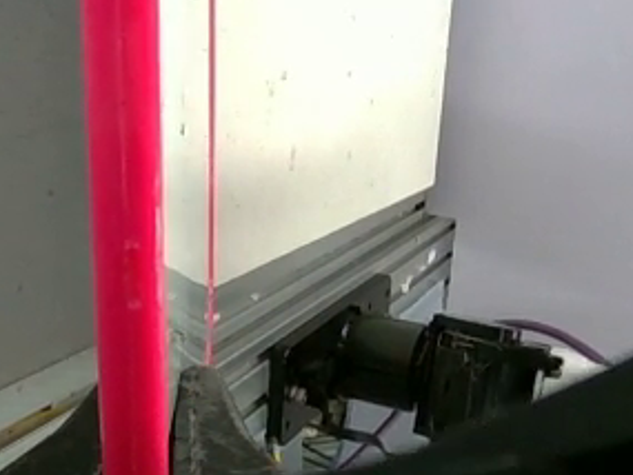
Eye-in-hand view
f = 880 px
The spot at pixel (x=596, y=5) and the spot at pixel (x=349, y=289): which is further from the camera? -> The spot at pixel (x=596, y=5)
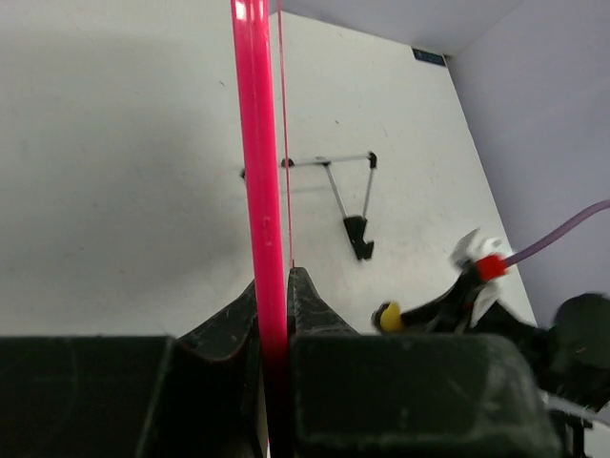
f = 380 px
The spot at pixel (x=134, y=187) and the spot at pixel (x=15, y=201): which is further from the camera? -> The spot at pixel (x=134, y=187)
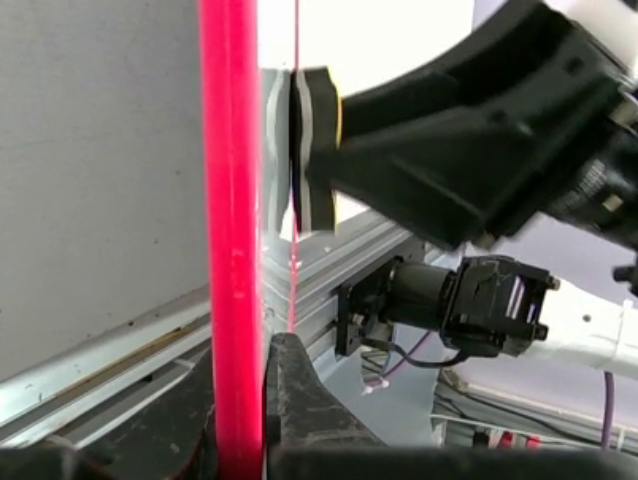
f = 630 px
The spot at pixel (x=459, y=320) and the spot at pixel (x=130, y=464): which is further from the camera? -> The spot at pixel (x=459, y=320)
